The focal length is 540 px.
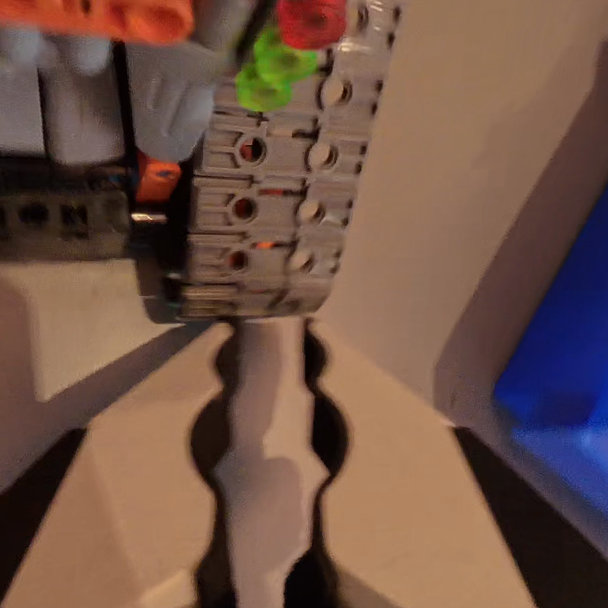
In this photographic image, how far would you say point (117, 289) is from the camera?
0.504 feet

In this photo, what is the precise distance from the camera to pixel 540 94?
22.9 cm

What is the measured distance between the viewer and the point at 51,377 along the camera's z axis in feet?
0.469

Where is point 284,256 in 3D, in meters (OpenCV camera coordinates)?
(-0.005, -0.010, 0.130)

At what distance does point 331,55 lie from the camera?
0.361 ft

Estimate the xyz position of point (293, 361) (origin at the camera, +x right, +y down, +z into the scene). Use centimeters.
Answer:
(-0.4, 2.0, 17.2)

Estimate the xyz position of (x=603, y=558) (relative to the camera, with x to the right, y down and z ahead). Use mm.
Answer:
(40, 35, 70)

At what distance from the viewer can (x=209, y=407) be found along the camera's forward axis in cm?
9.7

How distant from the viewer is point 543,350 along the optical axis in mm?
191

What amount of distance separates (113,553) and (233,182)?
7.7cm

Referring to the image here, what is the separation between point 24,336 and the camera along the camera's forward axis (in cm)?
14.2

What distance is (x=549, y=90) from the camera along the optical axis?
231 mm

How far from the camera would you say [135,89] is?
9.4cm
